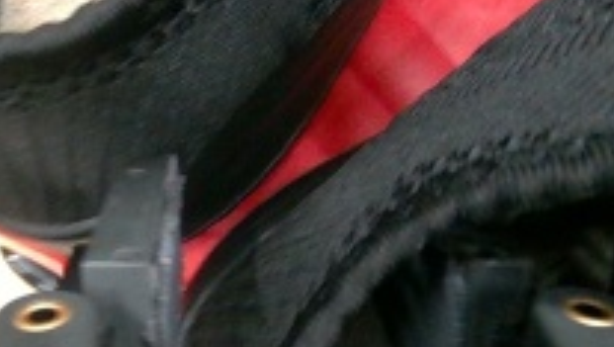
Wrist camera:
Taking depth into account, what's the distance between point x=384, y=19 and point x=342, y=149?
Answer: 3.2 centimetres
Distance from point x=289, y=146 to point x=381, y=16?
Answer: 3.8 centimetres
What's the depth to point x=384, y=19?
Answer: 15.6 centimetres
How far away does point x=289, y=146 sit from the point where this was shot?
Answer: 15.5 centimetres
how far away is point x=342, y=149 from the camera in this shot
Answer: 16.0 centimetres
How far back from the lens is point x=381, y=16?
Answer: 15.5 centimetres
